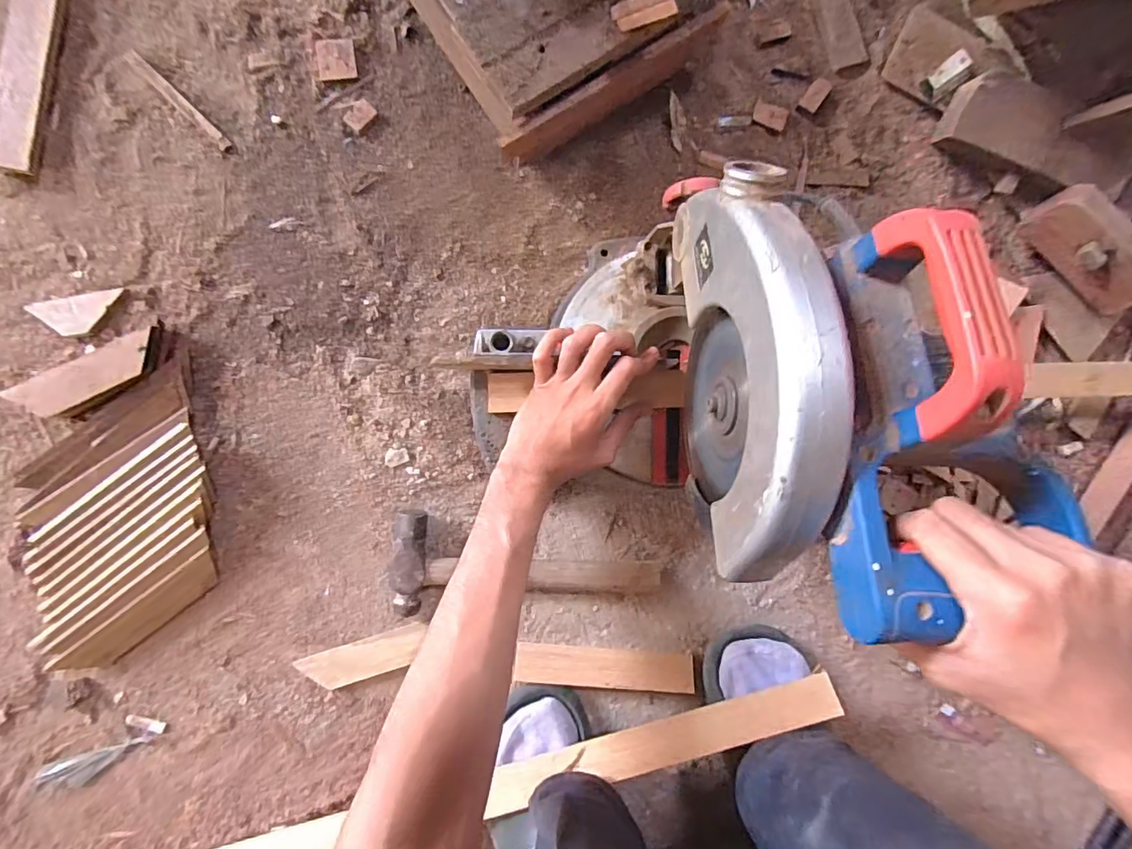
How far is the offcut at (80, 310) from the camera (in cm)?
47.6
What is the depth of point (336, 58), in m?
0.493
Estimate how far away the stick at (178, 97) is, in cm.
48.7
